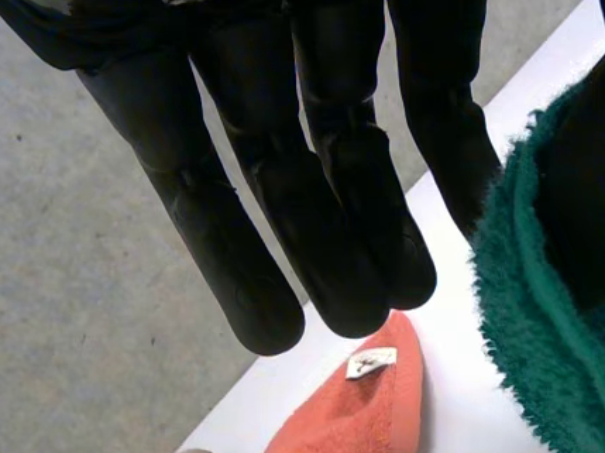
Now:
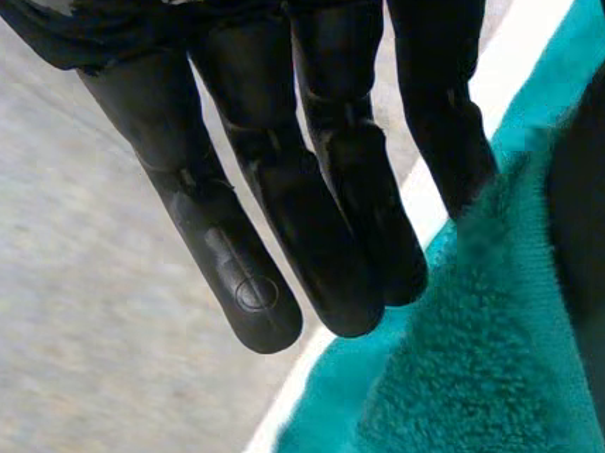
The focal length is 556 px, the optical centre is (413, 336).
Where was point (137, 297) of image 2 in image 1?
[128, 234]
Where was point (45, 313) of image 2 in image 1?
[29, 233]
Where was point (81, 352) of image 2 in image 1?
[59, 279]
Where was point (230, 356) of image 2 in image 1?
[212, 312]
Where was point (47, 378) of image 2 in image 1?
[18, 300]
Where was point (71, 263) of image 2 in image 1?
[65, 185]
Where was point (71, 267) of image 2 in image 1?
[64, 190]
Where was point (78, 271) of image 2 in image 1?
[71, 196]
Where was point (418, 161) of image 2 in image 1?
hidden
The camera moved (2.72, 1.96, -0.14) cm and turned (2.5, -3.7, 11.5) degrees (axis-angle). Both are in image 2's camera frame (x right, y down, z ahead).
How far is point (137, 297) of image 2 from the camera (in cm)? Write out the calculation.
Match in image 1: (128, 234)
Lens distortion: small
With the camera's turn undone = (128, 234) rotated by (-2.5, 3.7, -11.5) degrees = (161, 315)
Disparity in x = 161 − 137 = 24 px
Pixels from centre = 161 − 413 = -252 px
Depth = (focal length × move right − pixels from centre × move ahead) / disparity = (556 × 2.72 − (-252) × (-0.14)) / 24 = (1512.32 − 35.28) / 24 = 1477.04 / 24 = 61.5 cm
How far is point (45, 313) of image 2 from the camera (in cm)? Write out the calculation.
Match in image 1: (29, 233)
Lens distortion: small
With the camera's turn undone = (29, 233) rotated by (-2.5, 3.7, -11.5) degrees = (71, 333)
Disparity in x = 71 − 45 = 26 px
Pixels from centre = 71 − 413 = -342 px
Depth = (focal length × move right − pixels from centre × move ahead) / disparity = (556 × 2.72 − (-342) × (-0.14)) / 26 = (1512.32 − 47.88) / 26 = 1464.44 / 26 = 56.3 cm
